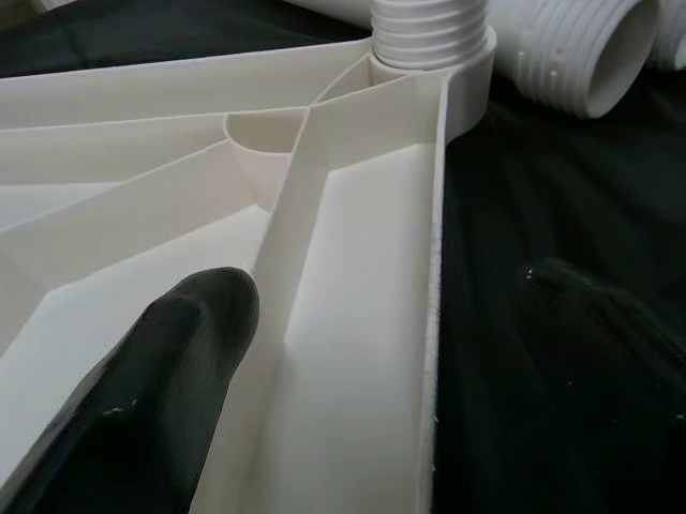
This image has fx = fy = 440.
[request] Is the distance from the camera to the spot at (x=644, y=58) greater than the distance to the spot at (x=548, y=373)?
A. No
B. Yes
[reply] B. Yes
[request] Tell me if the spot at (x=473, y=54) is farther away than the spot at (x=638, y=243).
A. Yes
B. No
[reply] A. Yes
[request] Would you say the spot at (x=321, y=343) lies more than 33cm from where the camera is?
A. No
B. Yes
[reply] A. No
[request] What's the camera depth reading for the spot at (x=180, y=479)?
A. 56.0cm
B. 6.6cm
C. 13.4cm
D. 27.4cm
[reply] B. 6.6cm
[request] How far would I have to move to get from the spot at (x=473, y=54) to the spot at (x=548, y=373) in a straight line?
A. 16.3cm
B. 7.6cm
C. 3.5cm
[reply] A. 16.3cm
